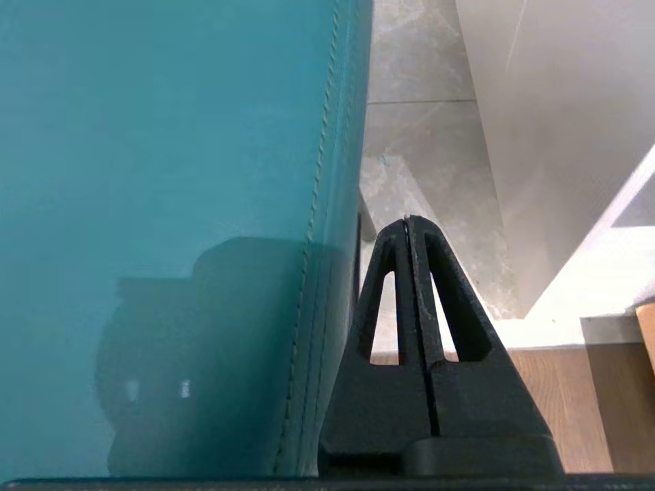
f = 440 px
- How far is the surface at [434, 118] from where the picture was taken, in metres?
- The depth is 1.000 m.
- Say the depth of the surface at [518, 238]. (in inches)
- I'd say 29.6 in.
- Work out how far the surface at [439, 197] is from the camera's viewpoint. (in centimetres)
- I'd estimate 88.6 cm.
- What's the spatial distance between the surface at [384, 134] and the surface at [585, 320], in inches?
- Around 22.4 in, point to point.
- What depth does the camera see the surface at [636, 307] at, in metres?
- Close to 0.660 m.
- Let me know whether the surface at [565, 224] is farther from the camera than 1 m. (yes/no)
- no
